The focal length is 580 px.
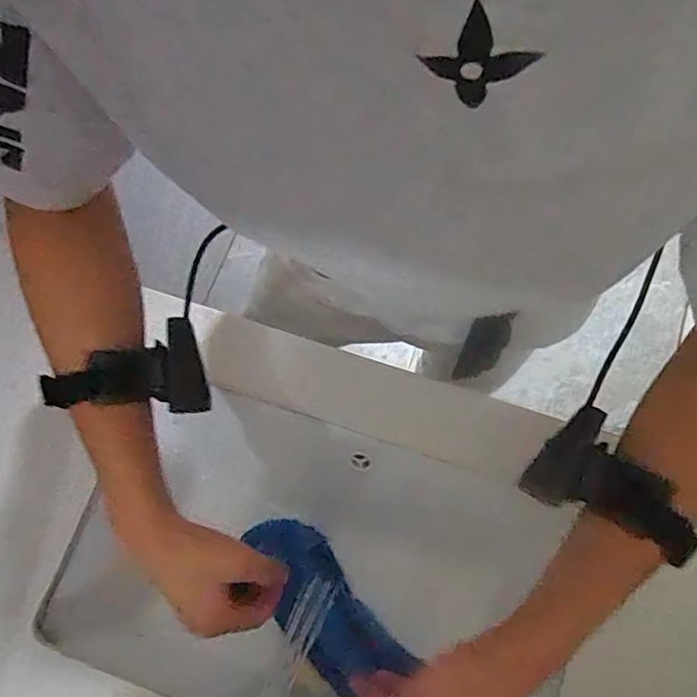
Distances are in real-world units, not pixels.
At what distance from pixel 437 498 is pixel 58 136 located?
415 mm

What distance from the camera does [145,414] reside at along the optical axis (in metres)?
0.43

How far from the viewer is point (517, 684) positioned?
1.109ft

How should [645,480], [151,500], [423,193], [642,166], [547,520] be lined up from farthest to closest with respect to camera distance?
[547,520] > [151,500] > [645,480] > [423,193] > [642,166]

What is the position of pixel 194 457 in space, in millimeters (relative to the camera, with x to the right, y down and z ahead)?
(-165, 119, 626)

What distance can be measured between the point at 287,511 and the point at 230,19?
48.4 centimetres

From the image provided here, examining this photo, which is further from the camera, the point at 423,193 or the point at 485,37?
the point at 423,193

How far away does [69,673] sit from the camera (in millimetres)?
504

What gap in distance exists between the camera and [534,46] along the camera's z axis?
7.94 inches

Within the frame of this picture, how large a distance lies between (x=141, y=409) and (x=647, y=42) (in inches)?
14.45

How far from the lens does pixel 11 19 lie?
0.26m

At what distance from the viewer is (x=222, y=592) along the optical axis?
0.42m

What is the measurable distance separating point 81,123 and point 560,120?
232mm

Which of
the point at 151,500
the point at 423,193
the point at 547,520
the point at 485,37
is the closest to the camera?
the point at 485,37

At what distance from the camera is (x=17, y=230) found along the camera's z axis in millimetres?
388

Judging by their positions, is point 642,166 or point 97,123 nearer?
point 642,166

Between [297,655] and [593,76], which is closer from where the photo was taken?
[593,76]

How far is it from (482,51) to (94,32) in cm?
16.2

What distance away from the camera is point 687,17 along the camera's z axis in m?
0.19

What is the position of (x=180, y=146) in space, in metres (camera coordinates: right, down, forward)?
(-0.089, -0.106, 0.318)

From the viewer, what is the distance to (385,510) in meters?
0.57

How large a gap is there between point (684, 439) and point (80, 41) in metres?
0.37

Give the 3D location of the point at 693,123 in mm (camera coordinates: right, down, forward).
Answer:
(129, -84, 220)
